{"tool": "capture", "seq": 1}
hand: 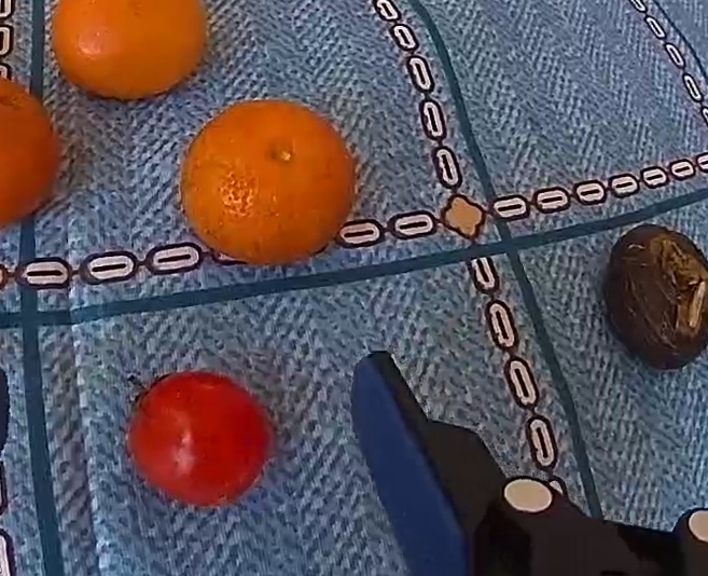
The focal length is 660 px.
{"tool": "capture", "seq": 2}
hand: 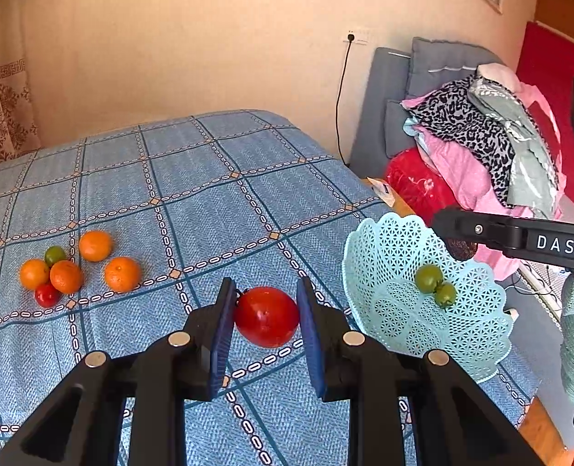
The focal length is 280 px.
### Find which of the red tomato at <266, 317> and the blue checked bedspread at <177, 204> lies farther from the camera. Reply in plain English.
Checking the red tomato at <266, 317> against the blue checked bedspread at <177, 204>, the farther from the camera turns out to be the blue checked bedspread.

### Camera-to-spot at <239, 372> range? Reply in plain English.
The depth at the spot at <239, 372> is 228 mm.

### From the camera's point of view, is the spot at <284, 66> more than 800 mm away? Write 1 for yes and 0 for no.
1

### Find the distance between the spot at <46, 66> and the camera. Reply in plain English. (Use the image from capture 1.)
The z-distance from the camera to the spot at <46, 66> is 166 mm.

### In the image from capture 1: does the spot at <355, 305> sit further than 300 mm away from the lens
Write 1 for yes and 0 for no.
0

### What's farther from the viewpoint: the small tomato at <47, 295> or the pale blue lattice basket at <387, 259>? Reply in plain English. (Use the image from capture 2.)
Of the small tomato at <47, 295> and the pale blue lattice basket at <387, 259>, the camera is farther from the pale blue lattice basket.

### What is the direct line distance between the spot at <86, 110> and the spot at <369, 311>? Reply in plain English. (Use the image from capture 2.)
The real-world distance between the spot at <86, 110> and the spot at <369, 311> is approximately 1219 mm.

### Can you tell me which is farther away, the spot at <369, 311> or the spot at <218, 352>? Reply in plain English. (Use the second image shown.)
Out of the spot at <369, 311> and the spot at <218, 352>, the one further from the camera is the spot at <369, 311>.

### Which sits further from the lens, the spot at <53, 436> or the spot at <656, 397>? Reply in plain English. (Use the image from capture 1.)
Of the spot at <656, 397> and the spot at <53, 436>, the more remote from the camera is the spot at <656, 397>.

